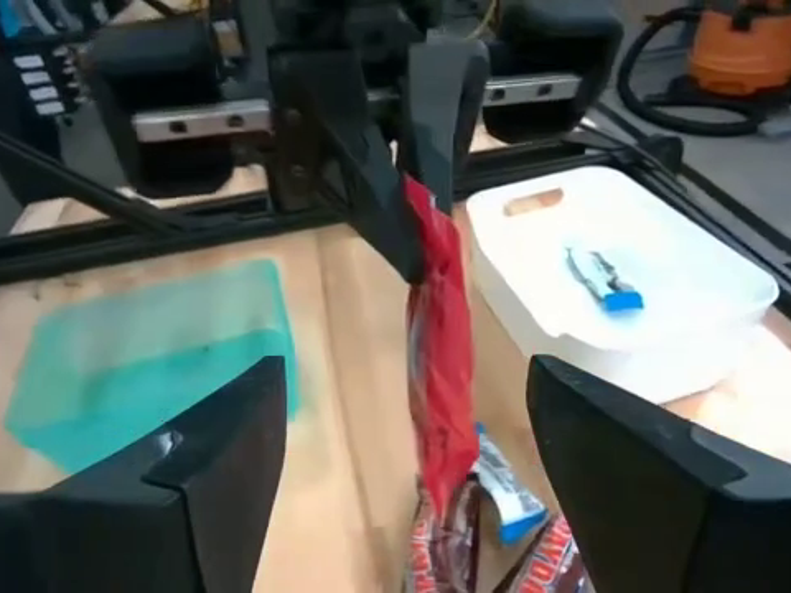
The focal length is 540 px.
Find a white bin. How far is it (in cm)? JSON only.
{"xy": [664, 351], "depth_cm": 31.7}
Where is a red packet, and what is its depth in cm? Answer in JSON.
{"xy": [437, 307], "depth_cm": 15.1}
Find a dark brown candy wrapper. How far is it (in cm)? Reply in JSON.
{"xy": [442, 565], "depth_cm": 27.7}
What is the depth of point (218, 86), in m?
0.186
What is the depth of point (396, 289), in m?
0.492
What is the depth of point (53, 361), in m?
0.400
